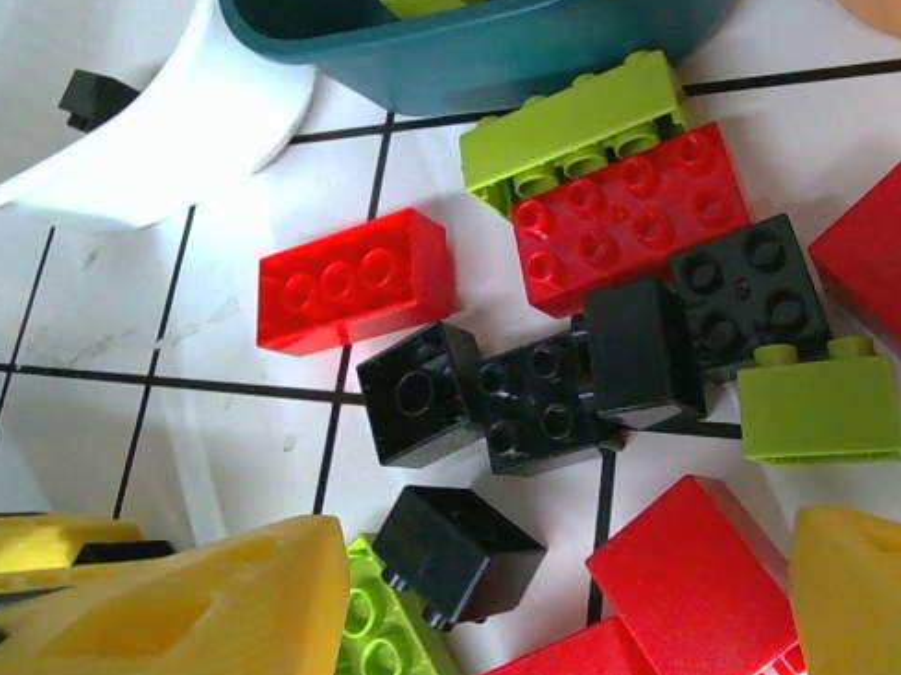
Where, right or left, would the long green brick near 616,113 be in a left-right mirrored copy of the picture?

left

If two balls were rolled at equal speed straight from the camera, one to the small red plastic brick near 374,279 and one to the lime green studded brick near 813,412, which object would be hit first, the small red plastic brick near 374,279 or the lime green studded brick near 813,412?

the lime green studded brick

If you stood in front of the camera facing into its lens, which hand would be on the side of the long green brick near 616,113: left or right?

left

Counting items across the picture from one side, which side, right or left, should you count from for the small red plastic brick near 374,279 to be counted before the lime green studded brick near 813,412?

left

If this photo were printed on clear film and viewed from the back, would the small red plastic brick near 374,279 be on the right or left of the lime green studded brick near 813,412?

right

